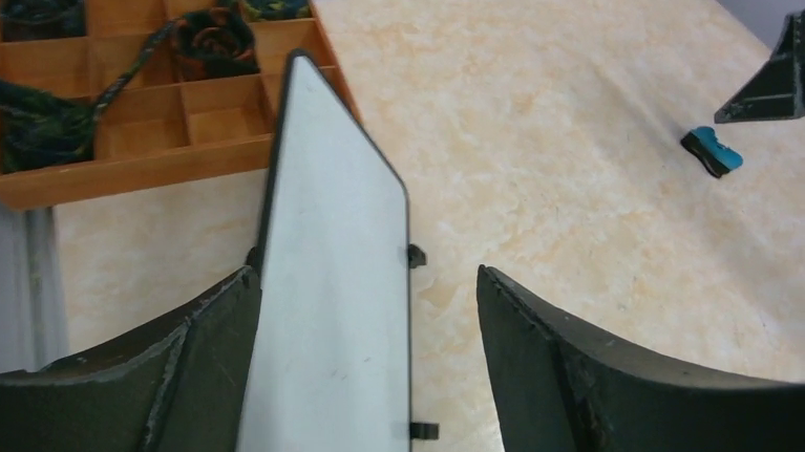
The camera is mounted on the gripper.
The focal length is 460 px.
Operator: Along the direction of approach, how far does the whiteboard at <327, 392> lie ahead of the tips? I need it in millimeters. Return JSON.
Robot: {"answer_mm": 9}
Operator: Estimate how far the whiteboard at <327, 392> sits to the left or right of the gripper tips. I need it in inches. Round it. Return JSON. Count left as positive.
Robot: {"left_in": 1}
